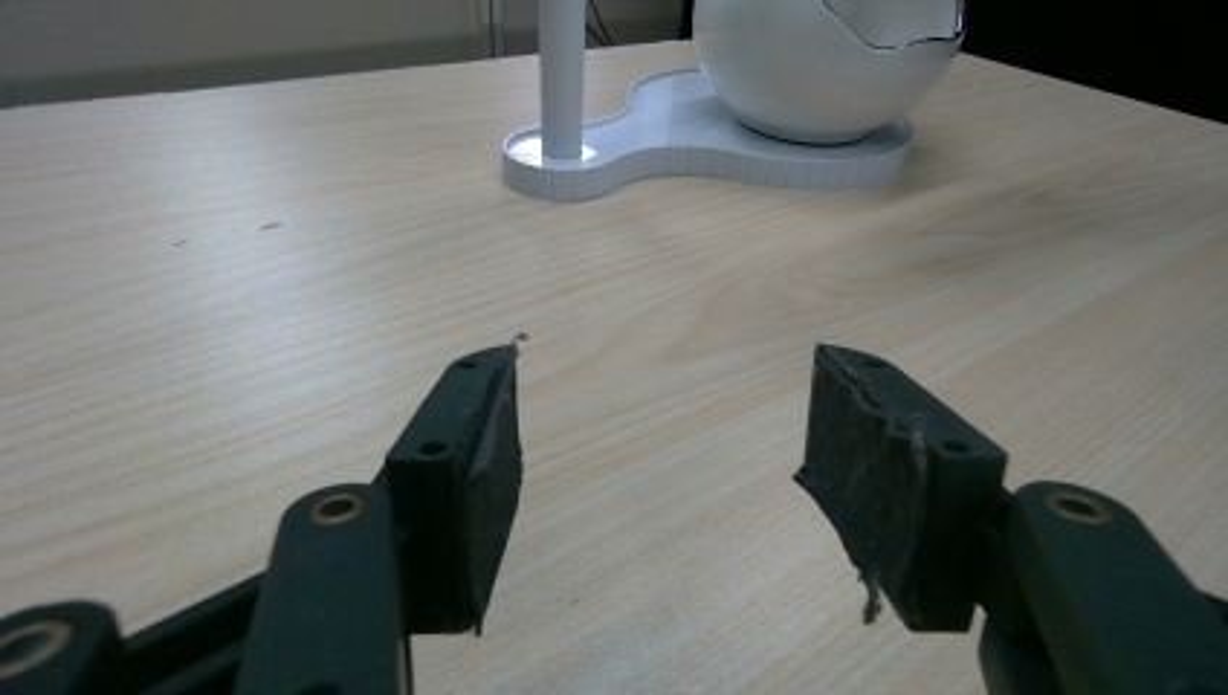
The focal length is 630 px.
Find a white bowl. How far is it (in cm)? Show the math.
Location: (821, 65)
Edge pixels: (705, 72), (945, 72)
Apparent size = 945 - 705 = 240 px
Real size ~ 11.6 cm
Depth = focal length * real size / apparent size = 630 * 11.6 / 240 = 30.4 cm
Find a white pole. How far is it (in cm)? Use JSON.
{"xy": [560, 97], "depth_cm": 28.5}
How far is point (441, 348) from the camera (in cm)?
20.4
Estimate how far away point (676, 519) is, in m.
0.158
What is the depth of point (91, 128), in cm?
32.8
